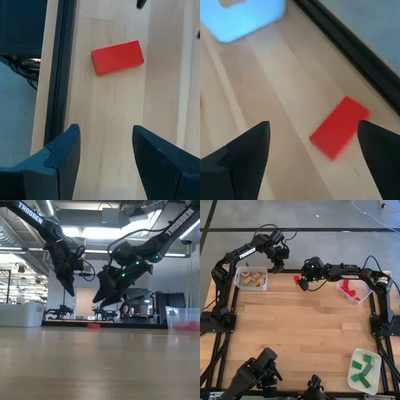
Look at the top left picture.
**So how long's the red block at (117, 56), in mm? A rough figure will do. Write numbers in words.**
sixty-three millimetres

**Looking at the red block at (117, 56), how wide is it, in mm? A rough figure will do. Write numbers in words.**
thirty-two millimetres

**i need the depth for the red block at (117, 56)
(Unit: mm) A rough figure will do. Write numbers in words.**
two hundred twenty millimetres

